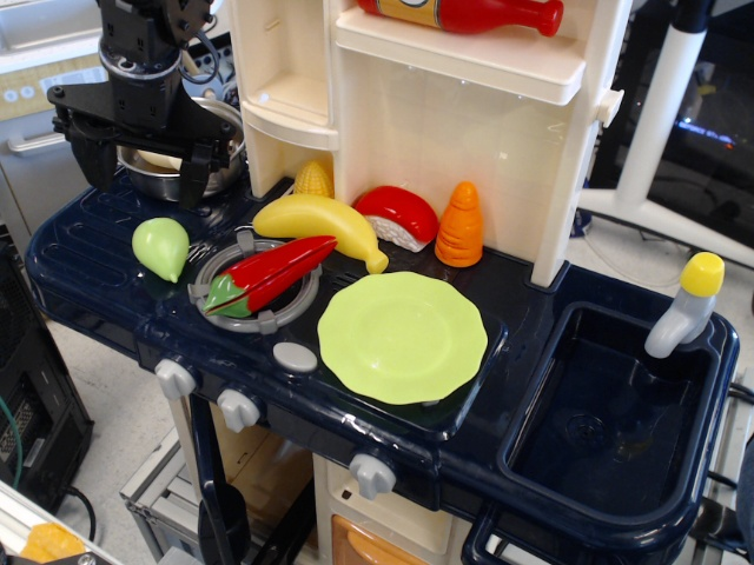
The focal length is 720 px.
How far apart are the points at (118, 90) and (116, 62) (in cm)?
2.1
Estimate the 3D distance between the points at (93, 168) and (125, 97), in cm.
6.7
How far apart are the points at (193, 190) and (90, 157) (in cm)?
6.1
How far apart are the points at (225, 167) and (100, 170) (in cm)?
7.7
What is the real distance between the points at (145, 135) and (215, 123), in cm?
4.3
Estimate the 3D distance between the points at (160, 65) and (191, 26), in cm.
2.5
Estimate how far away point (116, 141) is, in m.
0.420
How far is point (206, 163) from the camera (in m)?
0.416
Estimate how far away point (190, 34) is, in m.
0.362
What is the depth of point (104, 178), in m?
0.448
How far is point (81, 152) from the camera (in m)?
0.416
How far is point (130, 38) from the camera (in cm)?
34.8
